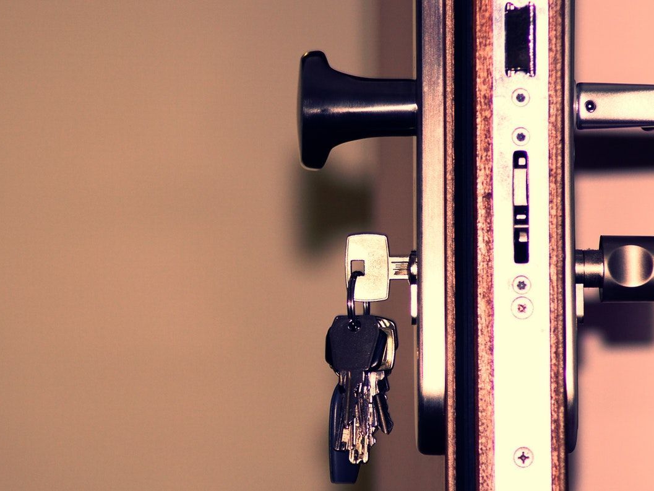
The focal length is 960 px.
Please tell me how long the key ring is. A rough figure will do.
1 inch.
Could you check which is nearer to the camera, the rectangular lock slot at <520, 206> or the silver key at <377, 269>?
The rectangular lock slot.
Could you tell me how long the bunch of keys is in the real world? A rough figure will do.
4 inches.
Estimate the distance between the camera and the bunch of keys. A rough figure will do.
17 inches.
